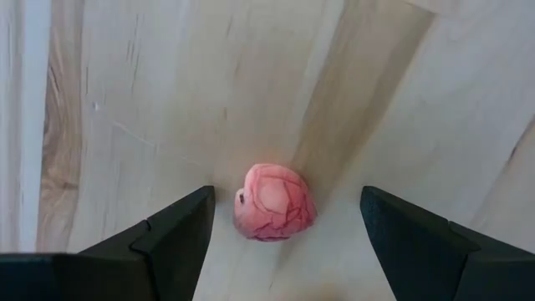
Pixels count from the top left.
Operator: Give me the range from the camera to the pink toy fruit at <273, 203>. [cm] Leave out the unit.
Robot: 9.5
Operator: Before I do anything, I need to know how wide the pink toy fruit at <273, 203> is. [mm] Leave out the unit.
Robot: 29
